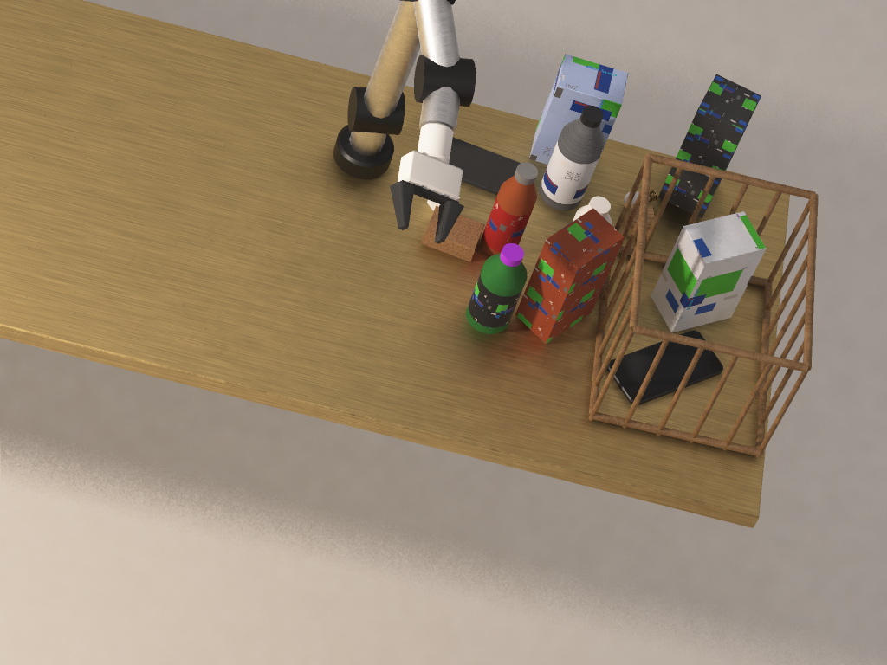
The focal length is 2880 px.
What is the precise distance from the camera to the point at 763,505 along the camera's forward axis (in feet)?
16.151

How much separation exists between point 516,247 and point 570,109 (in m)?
0.292

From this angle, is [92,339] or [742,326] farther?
[742,326]

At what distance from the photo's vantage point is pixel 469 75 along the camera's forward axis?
3.737 meters

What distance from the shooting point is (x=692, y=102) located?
5.434m

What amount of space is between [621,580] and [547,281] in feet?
3.284

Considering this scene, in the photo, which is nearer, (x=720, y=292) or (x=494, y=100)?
(x=720, y=292)

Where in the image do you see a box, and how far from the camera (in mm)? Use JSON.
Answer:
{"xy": [711, 141], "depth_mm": 4055}

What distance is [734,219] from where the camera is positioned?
396.6 centimetres

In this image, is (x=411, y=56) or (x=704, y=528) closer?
(x=411, y=56)

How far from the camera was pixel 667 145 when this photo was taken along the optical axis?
17.572ft

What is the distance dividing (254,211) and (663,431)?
643mm

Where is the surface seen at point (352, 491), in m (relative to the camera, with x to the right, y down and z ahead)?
(-0.151, 0.262, 4.753)

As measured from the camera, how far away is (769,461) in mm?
4980

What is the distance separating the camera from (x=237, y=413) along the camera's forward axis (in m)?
4.793

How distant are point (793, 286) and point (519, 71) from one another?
1.525m

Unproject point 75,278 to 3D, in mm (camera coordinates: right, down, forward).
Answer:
(-493, -73, 3866)

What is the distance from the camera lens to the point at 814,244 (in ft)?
12.800
